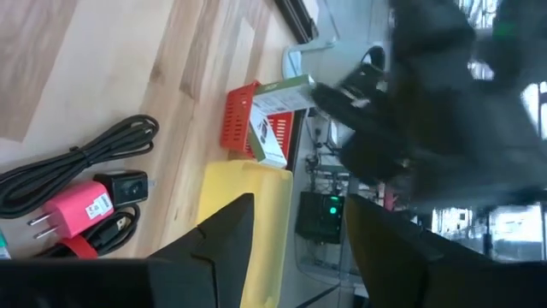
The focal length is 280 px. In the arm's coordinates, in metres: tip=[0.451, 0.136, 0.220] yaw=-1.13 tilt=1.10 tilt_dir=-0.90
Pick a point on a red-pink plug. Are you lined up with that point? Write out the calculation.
Red-pink plug: at (80, 206)
Where the gripper would land if lowered vertically: (25, 156)
Error right in the image ≈ 0.020 m
Error up in the image ≈ -0.042 m
Image right, in the arm's axes = (cos(yaw), sin(yaw)) = (cos(-1.13), sin(-1.13)) = (0.427, -0.904)
Image up, in the arm's axes = (-sin(yaw), cos(yaw)) = (0.904, 0.427)
Move = error right × image right + error up × image up = 0.020 × (0.427, -0.904) + (-0.042) × (0.904, 0.427) = (-0.029, -0.036) m
New position = tip + move = (0.451, 0.136) + (-0.029, -0.036) = (0.422, 0.100) m
Length of the move = √((-0.029)² + (-0.036)²) = 0.046 m
Lined up (within 0.02 m)? 0.046 ≥ 0.02, so no
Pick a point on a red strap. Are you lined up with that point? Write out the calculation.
Red strap: at (77, 243)
Where the gripper would land if lowered vertically: (25, 156)
Error right in the image ≈ 0.019 m
Error up in the image ≈ -0.075 m
Image right, in the arm's axes = (cos(yaw), sin(yaw)) = (cos(-1.13), sin(-1.13)) = (0.427, -0.904)
Image up, in the arm's axes = (-sin(yaw), cos(yaw)) = (0.904, 0.427)
Move = error right × image right + error up × image up = 0.019 × (0.427, -0.904) + (-0.075) × (0.904, 0.427) = (-0.060, -0.049) m
New position = tip + move = (0.451, 0.136) + (-0.060, -0.049) = (0.391, 0.087) m
Length of the move = √((-0.060)² + (-0.049)²) = 0.077 m
Lined up (within 0.02 m)? 0.077 ≥ 0.02, so no
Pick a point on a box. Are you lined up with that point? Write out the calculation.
Box: at (282, 97)
Where the gripper would land if lowered vertically: (25, 156)
Error right in the image ≈ 0.288 m
Error up in the image ≈ 0.059 m
Image right, in the arm's axes = (cos(yaw), sin(yaw)) = (cos(-1.13), sin(-1.13)) = (0.427, -0.904)
Image up, in the arm's axes = (-sin(yaw), cos(yaw)) = (0.904, 0.427)
Move = error right × image right + error up × image up = 0.288 × (0.427, -0.904) + 0.059 × (0.904, 0.427) = (0.176, -0.235) m
New position = tip + move = (0.451, 0.136) + (0.176, -0.235) = (0.627, -0.099) m
Length of the move = √(0.176² + (-0.235)²) = 0.294 m
Lined up (within 0.02 m)? 0.294 ≥ 0.02, so no
